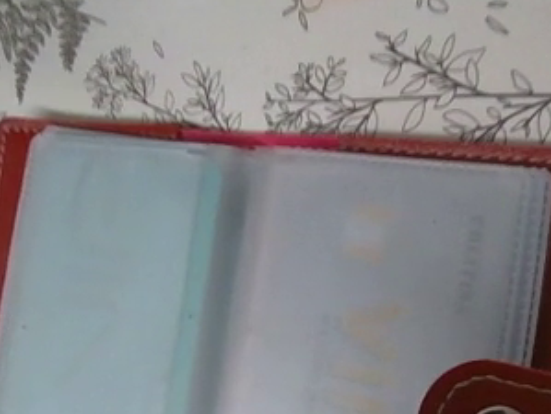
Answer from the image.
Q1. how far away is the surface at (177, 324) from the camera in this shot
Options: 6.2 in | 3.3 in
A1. 6.2 in

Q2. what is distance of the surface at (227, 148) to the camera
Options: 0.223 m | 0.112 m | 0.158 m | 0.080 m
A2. 0.158 m

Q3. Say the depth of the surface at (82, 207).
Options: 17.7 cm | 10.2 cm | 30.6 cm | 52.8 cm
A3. 17.7 cm

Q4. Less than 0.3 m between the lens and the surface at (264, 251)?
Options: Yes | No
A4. Yes

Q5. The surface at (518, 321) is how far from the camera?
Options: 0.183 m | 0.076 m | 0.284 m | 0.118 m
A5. 0.118 m

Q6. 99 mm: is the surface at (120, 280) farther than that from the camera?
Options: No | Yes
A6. Yes

